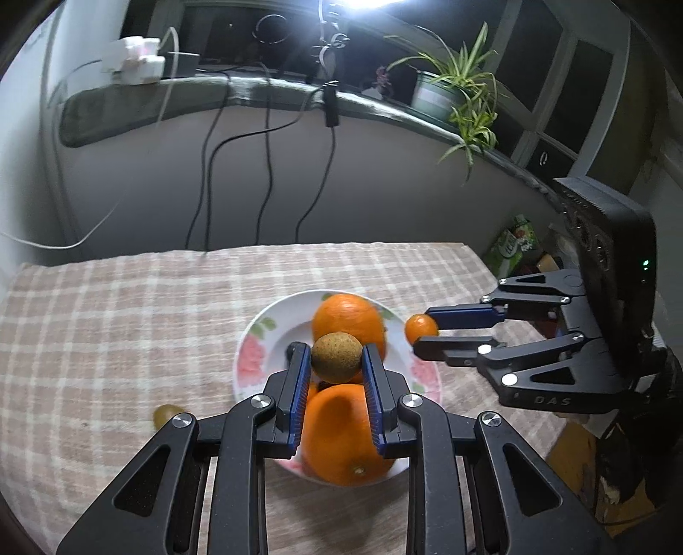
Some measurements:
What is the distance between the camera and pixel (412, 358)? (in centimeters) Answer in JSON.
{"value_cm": 23.7}
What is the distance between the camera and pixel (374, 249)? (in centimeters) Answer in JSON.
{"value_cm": 39.1}
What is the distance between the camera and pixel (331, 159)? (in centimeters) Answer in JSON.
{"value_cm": 40.6}
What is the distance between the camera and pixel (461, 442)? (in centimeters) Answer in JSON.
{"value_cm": 6.2}
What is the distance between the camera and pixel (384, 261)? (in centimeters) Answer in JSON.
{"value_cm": 37.5}
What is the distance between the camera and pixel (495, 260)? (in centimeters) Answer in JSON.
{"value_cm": 79.1}
